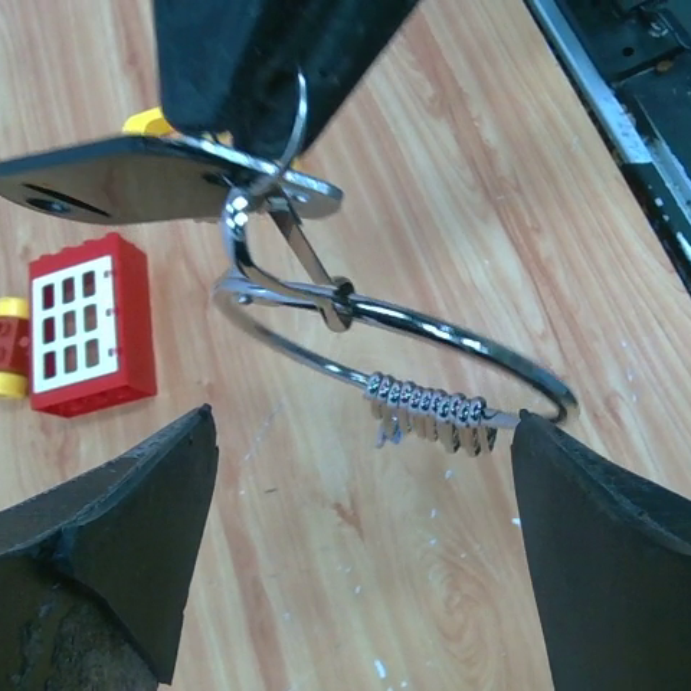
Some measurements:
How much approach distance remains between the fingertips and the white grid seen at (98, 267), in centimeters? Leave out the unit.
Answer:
18.9
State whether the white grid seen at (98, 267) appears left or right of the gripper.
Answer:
left
